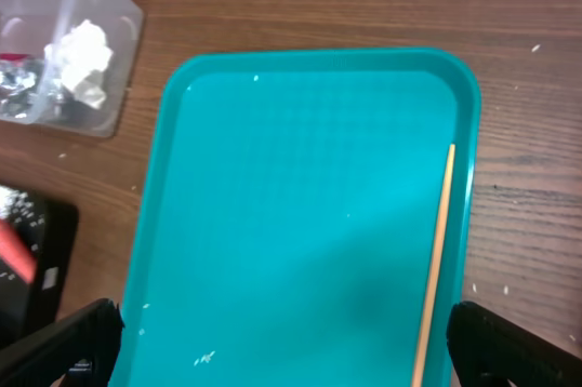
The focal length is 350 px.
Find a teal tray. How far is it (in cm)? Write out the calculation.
Pixel: (304, 136)
Edge pixels: (140, 216), (468, 219)
Apparent size = √((468 − 140)² + (219 − 216)²) = 328 px
Actual size ≈ 30.4 cm
Distance from the camera = focal length × actual size / apparent size = 350 × 30.4 / 328 = 32.4 cm
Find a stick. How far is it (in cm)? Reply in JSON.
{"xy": [441, 221], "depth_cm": 26.6}
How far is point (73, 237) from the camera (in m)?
0.415
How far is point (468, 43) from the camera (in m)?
0.284
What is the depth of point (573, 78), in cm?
25.4
